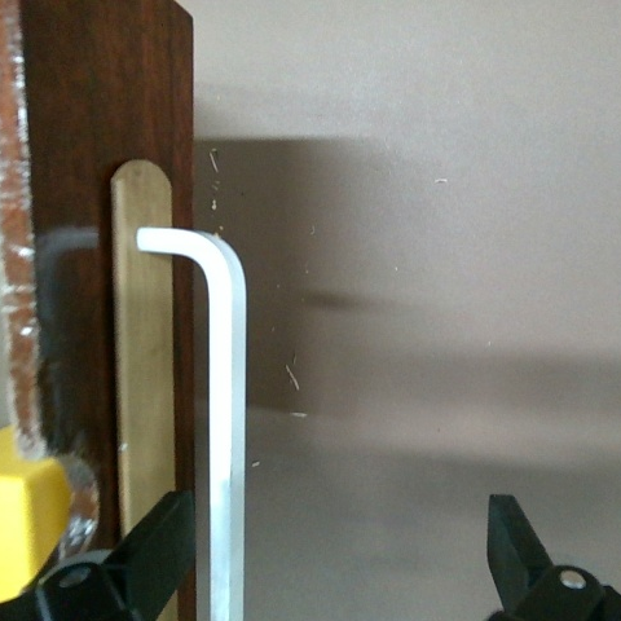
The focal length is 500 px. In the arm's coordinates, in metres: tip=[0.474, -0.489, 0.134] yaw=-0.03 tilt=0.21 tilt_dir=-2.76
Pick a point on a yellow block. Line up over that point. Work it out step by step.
Yellow block: pixel (14, 501)
Where the gripper would land: (403, 377)
Offset right in the image ≈ -0.099 m
Offset up in the image ≈ 0.007 m, after correcting for the viewing angle (in raw pixels, the point is below the landing spot)
Image right, in the arm's axes = (cos(yaw), sin(yaw)) = (cos(-0.03), sin(-0.03)) = (1.000, -0.030)
Image up, in the arm's axes = (-sin(yaw), cos(yaw)) = (0.030, 1.000)
Move = offset right × image right + offset up × image up = -0.099 × (1.000, -0.030) + 0.007 × (0.030, 1.000) = (-0.099, 0.010) m
Goal = tip + move = (0.474, -0.489) + (-0.099, 0.010) = (0.375, -0.479) m
Length of the move = √((-0.099)² + 0.010²) = 0.100 m
Lined up already (within 0.02 m)? 0.100 ≥ 0.02, so no
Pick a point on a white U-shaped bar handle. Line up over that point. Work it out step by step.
White U-shaped bar handle: pixel (219, 261)
Where the gripper would land: (403, 377)
Offset right in the image ≈ -0.033 m
Offset up in the image ≈ 0.080 m
Image right, in the arm's axes = (cos(yaw), sin(yaw)) = (cos(-0.03), sin(-0.03)) = (1.000, -0.030)
Image up, in the arm's axes = (-sin(yaw), cos(yaw)) = (0.030, 1.000)
Move = offset right × image right + offset up × image up = -0.033 × (1.000, -0.030) + 0.080 × (0.030, 1.000) = (-0.031, 0.081) m
Goal = tip + move = (0.474, -0.489) + (-0.031, 0.081) = (0.443, -0.408) m
Length of the move = √((-0.031)² + 0.081²) = 0.087 m
Lined up already (within 0.02 m)? 0.087 ≥ 0.02, so no
